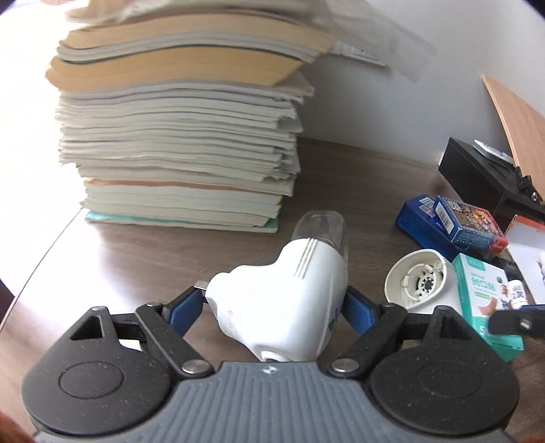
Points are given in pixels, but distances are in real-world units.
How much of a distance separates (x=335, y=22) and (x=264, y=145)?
10.3cm

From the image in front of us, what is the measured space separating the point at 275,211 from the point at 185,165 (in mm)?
90

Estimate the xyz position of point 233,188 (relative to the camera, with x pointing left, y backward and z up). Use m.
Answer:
(0.033, -0.210, 0.037)

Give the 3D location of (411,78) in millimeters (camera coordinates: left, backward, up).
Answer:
(-99, -136, 110)

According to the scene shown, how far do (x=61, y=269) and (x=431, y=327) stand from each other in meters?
0.27

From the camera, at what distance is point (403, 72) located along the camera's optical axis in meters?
0.13

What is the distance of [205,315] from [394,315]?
0.417 feet

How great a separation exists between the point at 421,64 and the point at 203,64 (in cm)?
14.9

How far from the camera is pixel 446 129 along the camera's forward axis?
391 mm

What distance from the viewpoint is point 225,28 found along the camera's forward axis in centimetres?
12.0

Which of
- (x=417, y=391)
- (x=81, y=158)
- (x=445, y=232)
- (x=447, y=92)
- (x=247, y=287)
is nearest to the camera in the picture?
(x=417, y=391)

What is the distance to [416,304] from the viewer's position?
0.15m

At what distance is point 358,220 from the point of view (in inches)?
10.56

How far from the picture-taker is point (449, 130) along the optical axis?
39.0cm

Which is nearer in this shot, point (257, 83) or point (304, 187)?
point (257, 83)

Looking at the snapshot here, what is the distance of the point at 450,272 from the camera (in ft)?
0.47

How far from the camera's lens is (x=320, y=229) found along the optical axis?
135mm

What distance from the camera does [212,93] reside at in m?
0.15

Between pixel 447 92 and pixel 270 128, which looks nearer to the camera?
pixel 270 128

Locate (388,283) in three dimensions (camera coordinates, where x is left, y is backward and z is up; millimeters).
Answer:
(-81, -161, -35)

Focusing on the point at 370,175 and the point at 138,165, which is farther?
the point at 370,175

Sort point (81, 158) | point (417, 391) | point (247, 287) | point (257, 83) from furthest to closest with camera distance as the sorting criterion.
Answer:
point (81, 158) > point (257, 83) > point (247, 287) > point (417, 391)

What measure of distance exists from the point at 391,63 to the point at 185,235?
0.22 meters
